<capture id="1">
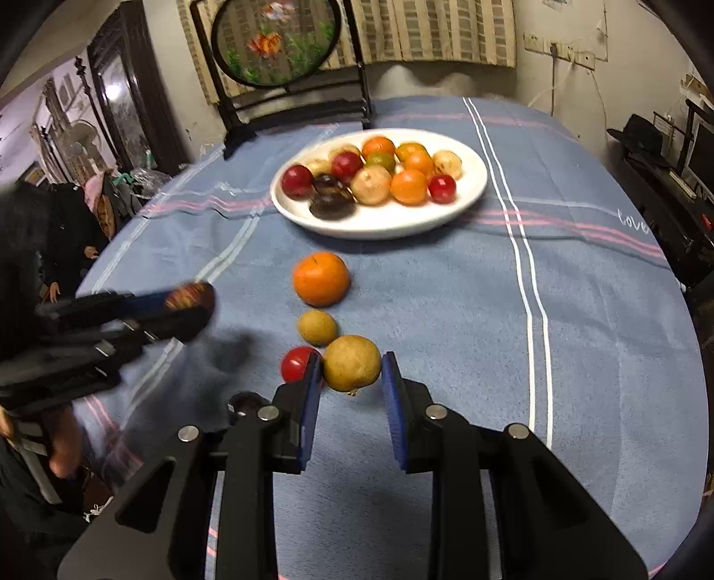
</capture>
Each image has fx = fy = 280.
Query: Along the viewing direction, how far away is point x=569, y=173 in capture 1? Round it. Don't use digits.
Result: Twenty-seven centimetres.
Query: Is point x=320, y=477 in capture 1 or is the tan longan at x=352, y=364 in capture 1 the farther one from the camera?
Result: Point x=320, y=477 in capture 1.
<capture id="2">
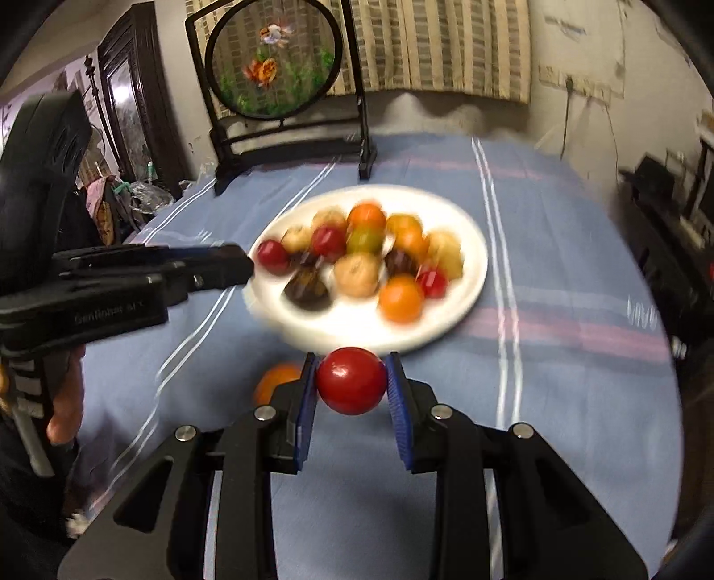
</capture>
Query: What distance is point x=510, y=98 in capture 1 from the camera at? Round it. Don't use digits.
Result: Seventy-eight centimetres.
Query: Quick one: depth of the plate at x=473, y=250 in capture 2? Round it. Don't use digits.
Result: Twenty-six centimetres.
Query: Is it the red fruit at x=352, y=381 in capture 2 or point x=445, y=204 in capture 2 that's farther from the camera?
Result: Point x=445, y=204 in capture 2.
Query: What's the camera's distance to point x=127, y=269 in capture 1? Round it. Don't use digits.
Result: Thirty-three centimetres.
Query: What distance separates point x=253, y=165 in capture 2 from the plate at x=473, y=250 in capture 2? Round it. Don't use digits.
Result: Fifty-two centimetres.
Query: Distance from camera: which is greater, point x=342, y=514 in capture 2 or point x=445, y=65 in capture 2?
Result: Point x=445, y=65 in capture 2.
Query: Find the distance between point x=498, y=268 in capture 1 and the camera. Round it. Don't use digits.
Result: Twenty-one centimetres.
